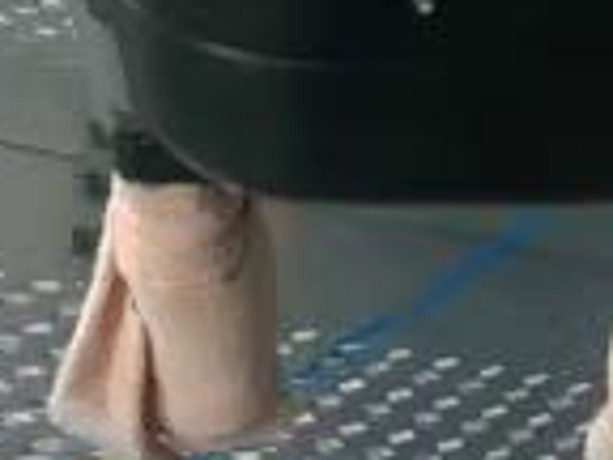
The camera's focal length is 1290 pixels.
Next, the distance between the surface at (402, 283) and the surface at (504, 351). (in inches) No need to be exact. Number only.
2

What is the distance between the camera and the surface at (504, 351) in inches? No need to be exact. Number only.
21

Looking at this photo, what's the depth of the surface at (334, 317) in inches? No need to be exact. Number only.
20

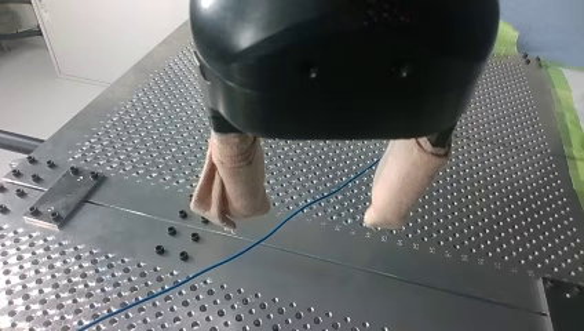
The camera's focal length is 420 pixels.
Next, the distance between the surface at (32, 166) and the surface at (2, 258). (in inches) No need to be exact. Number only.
6

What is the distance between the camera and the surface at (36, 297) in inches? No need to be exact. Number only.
17

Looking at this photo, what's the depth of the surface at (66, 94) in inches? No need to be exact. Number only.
79

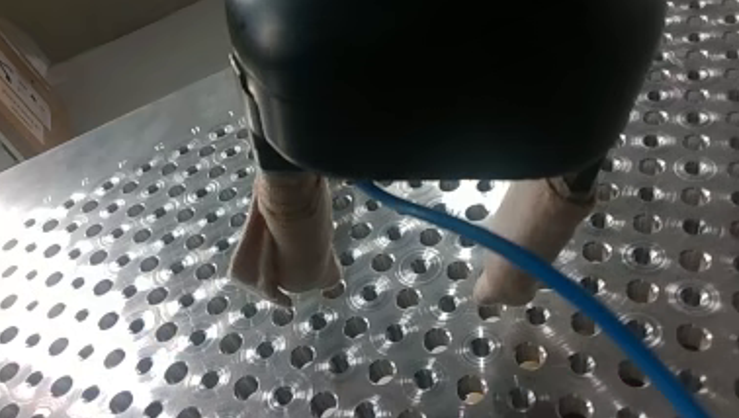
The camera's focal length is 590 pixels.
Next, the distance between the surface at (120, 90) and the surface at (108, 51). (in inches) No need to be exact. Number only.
15

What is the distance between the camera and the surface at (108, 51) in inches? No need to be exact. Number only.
88

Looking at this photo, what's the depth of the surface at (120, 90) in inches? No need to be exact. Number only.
77

